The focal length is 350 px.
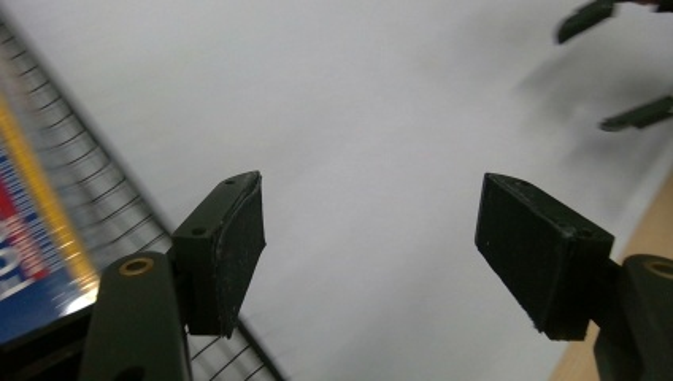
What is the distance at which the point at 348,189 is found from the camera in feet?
0.759

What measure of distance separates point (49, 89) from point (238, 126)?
116mm

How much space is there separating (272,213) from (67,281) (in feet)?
0.359

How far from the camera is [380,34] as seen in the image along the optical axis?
0.281 meters

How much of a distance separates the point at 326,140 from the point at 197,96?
91 millimetres

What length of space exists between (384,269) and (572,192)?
6.75 inches

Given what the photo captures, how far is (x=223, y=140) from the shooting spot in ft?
0.734

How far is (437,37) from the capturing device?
11.60 inches

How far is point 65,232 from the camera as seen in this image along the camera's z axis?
130 millimetres

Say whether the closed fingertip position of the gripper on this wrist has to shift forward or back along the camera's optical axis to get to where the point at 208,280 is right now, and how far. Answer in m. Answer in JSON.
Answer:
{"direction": "back", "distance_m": 0.036}

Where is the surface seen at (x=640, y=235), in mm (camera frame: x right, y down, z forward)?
(261, 39, 294)

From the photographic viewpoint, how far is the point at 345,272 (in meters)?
0.214

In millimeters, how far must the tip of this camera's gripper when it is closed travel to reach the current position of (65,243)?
115

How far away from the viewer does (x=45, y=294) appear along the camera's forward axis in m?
0.123

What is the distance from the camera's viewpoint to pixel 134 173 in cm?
20.6

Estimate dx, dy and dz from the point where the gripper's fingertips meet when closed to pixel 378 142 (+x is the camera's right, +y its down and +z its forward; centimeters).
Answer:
(2.0, -3.7, 13.6)

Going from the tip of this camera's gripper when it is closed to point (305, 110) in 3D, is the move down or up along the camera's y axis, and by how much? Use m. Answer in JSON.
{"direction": "up", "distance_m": 0.059}

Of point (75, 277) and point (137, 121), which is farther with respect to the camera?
point (137, 121)

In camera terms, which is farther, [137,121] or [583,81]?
[583,81]

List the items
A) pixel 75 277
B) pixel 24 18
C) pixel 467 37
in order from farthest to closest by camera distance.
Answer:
pixel 467 37 > pixel 24 18 > pixel 75 277

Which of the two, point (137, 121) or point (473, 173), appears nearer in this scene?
point (137, 121)

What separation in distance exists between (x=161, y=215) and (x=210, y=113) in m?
0.073

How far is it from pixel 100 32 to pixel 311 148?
6.38 inches

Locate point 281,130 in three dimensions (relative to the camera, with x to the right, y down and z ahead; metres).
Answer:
(-0.037, -0.041, 0.235)

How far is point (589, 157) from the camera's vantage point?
28.7 cm

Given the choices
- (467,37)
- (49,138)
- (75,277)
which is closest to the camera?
(75,277)

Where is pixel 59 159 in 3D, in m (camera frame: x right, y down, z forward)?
(-0.159, -0.018, 0.196)
